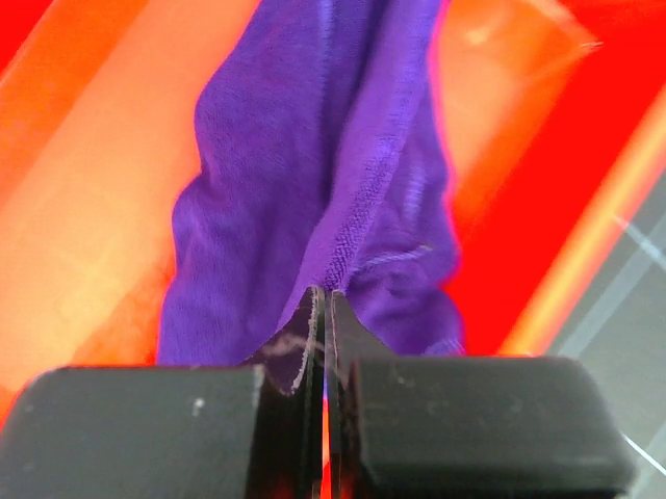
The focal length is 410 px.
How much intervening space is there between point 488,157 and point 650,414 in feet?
0.716

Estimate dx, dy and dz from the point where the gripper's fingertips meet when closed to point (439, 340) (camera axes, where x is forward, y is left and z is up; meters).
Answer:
(0.036, -0.051, -0.022)

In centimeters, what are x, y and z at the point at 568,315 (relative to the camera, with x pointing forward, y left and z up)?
(26.9, -15.6, -4.2)

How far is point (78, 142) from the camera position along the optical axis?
0.212 m

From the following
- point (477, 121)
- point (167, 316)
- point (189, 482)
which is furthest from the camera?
point (477, 121)

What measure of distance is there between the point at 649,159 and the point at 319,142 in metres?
0.148

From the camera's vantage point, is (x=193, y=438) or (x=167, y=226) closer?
(x=193, y=438)

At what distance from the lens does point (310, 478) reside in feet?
0.257

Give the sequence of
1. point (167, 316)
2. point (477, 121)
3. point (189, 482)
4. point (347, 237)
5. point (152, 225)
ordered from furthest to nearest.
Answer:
point (477, 121), point (152, 225), point (167, 316), point (347, 237), point (189, 482)

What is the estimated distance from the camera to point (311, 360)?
87 millimetres

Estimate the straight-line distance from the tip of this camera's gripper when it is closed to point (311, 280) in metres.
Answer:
0.019

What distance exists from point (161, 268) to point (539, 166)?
0.710 feet

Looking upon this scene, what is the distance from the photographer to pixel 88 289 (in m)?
0.216

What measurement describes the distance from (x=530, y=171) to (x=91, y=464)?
0.249 m

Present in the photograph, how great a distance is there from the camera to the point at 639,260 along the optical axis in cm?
27.6

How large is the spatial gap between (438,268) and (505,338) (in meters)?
0.054

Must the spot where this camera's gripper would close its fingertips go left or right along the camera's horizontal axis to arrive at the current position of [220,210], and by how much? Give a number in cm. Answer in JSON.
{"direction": "left", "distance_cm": 4.9}

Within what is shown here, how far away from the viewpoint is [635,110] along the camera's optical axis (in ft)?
0.620

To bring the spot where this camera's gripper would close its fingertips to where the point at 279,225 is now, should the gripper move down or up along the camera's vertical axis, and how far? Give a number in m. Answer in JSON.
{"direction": "up", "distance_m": 0.031}

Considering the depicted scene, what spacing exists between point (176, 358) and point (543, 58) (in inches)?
10.65

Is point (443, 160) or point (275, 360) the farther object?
point (443, 160)

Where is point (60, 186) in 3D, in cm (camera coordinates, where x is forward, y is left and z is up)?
(21.1, 14.3, 3.4)

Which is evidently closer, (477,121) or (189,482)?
(189,482)

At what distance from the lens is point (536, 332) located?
17.3 centimetres

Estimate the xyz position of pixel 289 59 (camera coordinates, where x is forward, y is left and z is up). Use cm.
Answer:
(19.7, 2.1, 9.3)

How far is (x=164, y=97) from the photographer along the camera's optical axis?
0.217 m

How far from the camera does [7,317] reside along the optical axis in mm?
211
